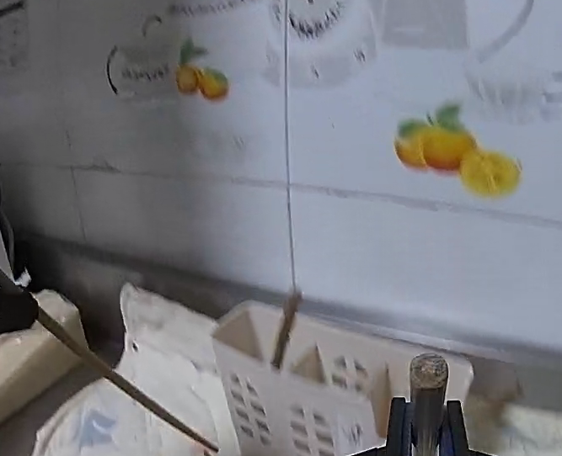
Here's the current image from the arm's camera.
sensor-to-point column 356, row 434 distance: 0.326 m
depth reading for point column 246, row 419: 0.405 m
more distant: point column 193, row 66 or point column 274, row 399: point column 193, row 66
measured depth of point column 454, row 31: 0.342 m
range to point column 121, row 359: 0.585 m
point column 482, row 195 camera range: 0.373 m
true distance point column 193, row 66 to point column 274, row 399: 0.308 m
Distance (point column 356, row 434, point column 454, row 31): 0.292 m
